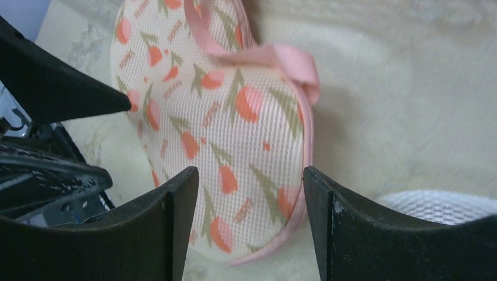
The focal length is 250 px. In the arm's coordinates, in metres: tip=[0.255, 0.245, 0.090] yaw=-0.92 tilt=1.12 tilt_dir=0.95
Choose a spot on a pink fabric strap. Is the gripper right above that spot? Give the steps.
Pink fabric strap: pixel (280, 57)
Where the gripper would land: (268, 171)
Error right in the picture ≈ 0.012 m
Error up in the picture ≈ 0.078 m
Picture right, in the arm's axes = (cos(yaw), sin(yaw)) = (cos(-0.92), sin(-0.92)) = (0.606, -0.796)
Picture up, in the arm's axes = (-sin(yaw), cos(yaw)) = (0.796, 0.606)
Move = error right × picture right + error up × picture up = 0.012 × (0.606, -0.796) + 0.078 × (0.796, 0.606) = (0.069, 0.038) m
New position = tip + move = (0.255, 0.245) + (0.069, 0.038) = (0.324, 0.283) m
Distance to move = √(0.069² + 0.038²) = 0.079 m
Lined up (within 0.02 m)? 0.079 ≥ 0.02, so no
